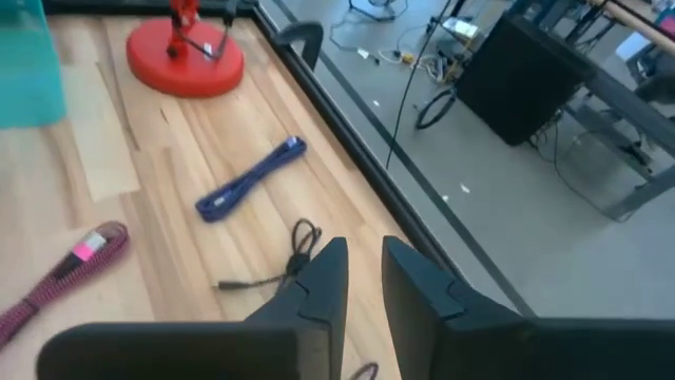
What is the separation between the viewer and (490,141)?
2.275 metres

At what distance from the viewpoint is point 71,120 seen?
14.42 inches

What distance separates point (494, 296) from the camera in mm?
1533

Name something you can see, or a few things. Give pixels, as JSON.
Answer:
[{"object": "black cable", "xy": [300, 260]}]

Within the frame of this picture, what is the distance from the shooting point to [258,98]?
48.5 cm

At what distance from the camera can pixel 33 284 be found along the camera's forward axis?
10.57 inches

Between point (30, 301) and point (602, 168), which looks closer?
point (30, 301)

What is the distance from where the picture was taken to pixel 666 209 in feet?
8.160

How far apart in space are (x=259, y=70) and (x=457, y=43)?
2.773m

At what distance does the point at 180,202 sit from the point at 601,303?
212.0cm

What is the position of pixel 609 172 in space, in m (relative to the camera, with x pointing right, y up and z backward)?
(2.053, 0.152, -2.547)

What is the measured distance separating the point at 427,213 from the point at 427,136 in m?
0.595

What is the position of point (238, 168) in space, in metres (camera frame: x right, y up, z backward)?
(-0.112, 0.028, -0.401)

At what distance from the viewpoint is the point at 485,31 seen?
2.841 meters

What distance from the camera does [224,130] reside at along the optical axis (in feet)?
1.409

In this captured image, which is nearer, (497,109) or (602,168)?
(497,109)

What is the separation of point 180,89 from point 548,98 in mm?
2245

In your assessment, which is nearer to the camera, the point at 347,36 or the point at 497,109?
the point at 497,109
